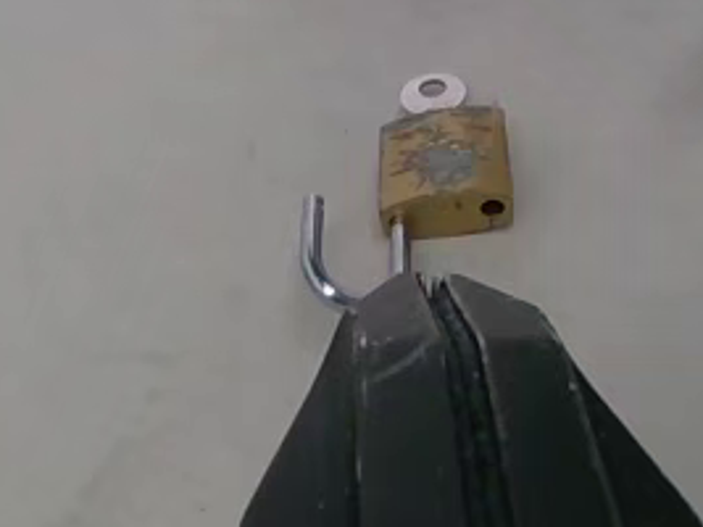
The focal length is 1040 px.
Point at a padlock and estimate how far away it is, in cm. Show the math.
Location: (446, 183)
Edge pixels: (380, 172), (509, 172)
Size in pixels = 509 - 380 = 129 px
True size ~ 2.2 cm
Depth = focal length * true size / size in pixels = 1040 * 2.2 / 129 = 17.7 cm
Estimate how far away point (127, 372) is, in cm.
16.5
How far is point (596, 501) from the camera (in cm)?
6.4
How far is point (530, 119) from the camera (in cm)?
19.1
